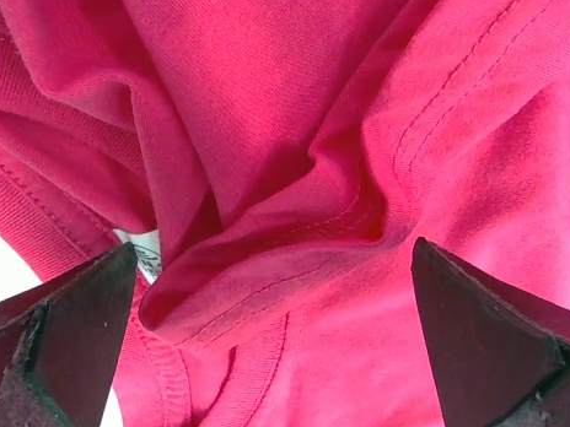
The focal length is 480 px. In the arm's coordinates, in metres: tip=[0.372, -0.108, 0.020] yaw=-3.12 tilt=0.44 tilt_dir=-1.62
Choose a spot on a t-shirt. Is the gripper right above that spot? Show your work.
T-shirt: pixel (296, 87)
Going straight down, the gripper lands at: (271, 254)
Error right in the picture ≈ 0.006 m
Error up in the picture ≈ 0.054 m
Picture right, in the arm's axes = (cos(yaw), sin(yaw)) = (cos(-3.12), sin(-3.12)) = (-1.000, -0.022)
Picture up, in the arm's axes = (-sin(yaw), cos(yaw)) = (0.022, -1.000)
Move = error right × picture right + error up × picture up = 0.006 × (-1.000, -0.022) + 0.054 × (0.022, -1.000) = (-0.005, -0.054) m
Target = tip + move = (0.372, -0.108) + (-0.005, -0.054) = (0.367, -0.162) m
Length of the move = √((-0.005)² + (-0.054)²) = 0.054 m
Lined up (within 0.02 m)? 0.054 ≥ 0.02, so no
